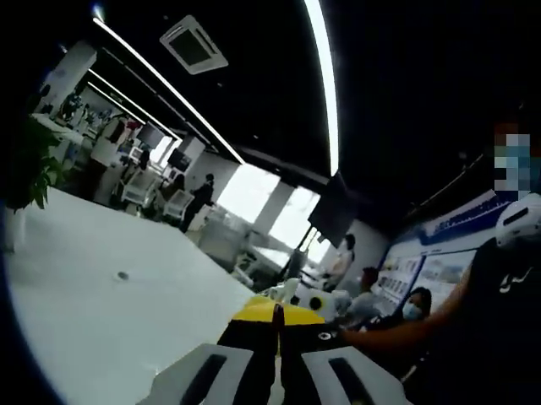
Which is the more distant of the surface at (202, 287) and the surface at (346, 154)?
The surface at (346, 154).

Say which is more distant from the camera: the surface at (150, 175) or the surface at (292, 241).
The surface at (292, 241).

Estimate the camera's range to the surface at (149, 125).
Roughly 6.9 ft.

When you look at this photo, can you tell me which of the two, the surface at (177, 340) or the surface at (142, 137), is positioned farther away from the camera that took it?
The surface at (142, 137).

